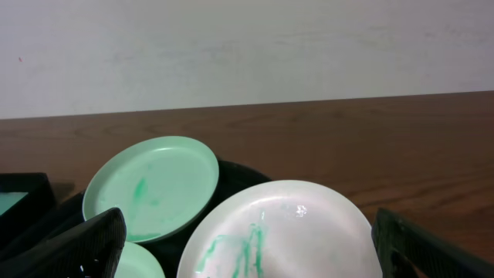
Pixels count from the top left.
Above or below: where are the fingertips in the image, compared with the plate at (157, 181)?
Below
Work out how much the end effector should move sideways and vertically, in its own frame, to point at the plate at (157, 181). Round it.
Left: 5 inches, down: 5 inches
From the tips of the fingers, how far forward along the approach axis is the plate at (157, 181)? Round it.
9 inches
